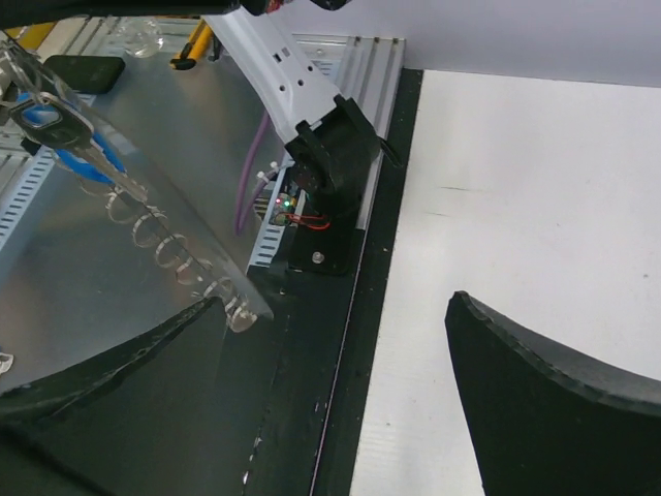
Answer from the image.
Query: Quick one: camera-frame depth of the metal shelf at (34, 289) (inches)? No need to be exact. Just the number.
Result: 22
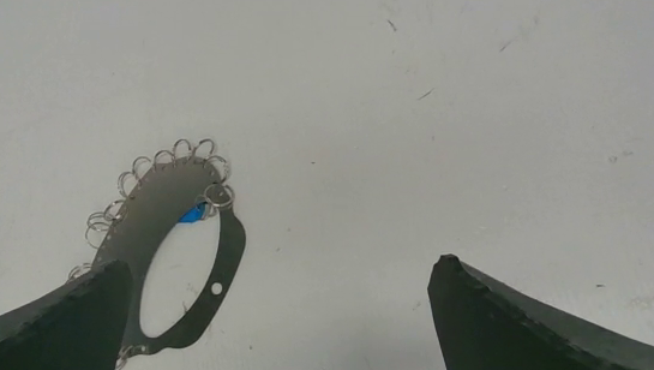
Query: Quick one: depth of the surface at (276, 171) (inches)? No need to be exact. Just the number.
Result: 16
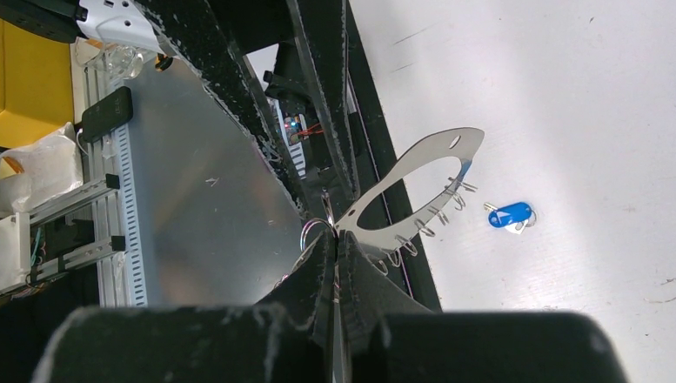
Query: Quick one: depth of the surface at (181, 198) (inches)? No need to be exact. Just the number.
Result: 26
